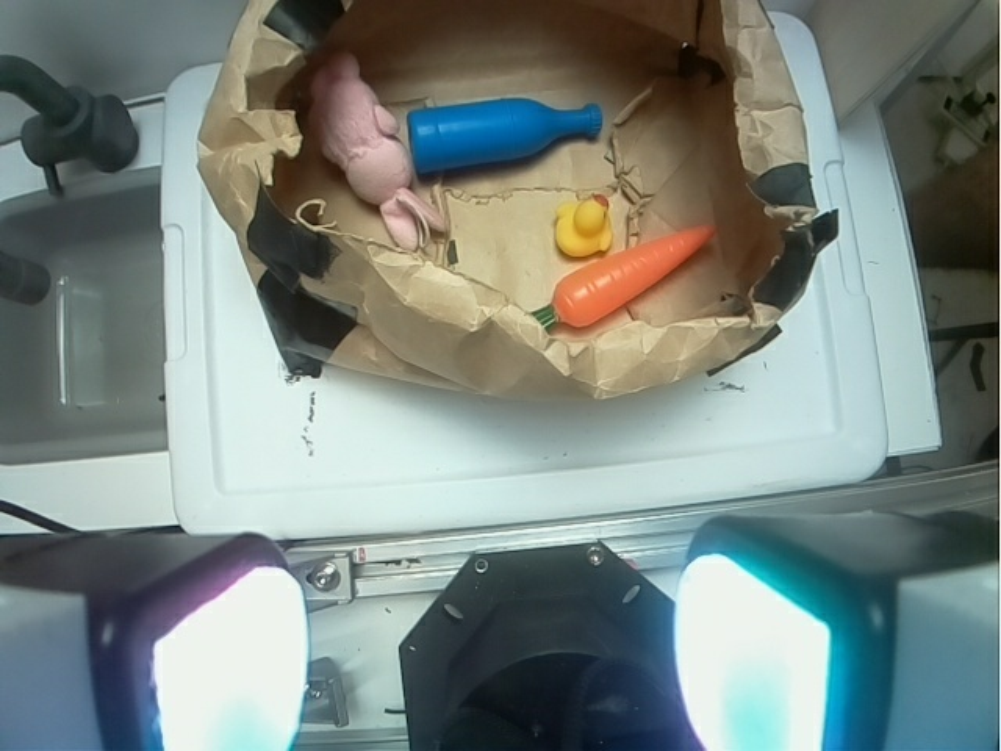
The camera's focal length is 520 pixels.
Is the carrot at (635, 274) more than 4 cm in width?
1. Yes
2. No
2.
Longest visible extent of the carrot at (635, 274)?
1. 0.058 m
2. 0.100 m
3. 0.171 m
2.
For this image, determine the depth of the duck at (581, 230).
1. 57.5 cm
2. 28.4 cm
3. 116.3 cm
2.
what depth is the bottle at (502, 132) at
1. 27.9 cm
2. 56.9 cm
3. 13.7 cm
1.
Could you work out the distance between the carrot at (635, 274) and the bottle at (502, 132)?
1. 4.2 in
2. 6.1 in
1.
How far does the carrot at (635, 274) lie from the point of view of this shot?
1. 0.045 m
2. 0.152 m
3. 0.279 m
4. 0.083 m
3.
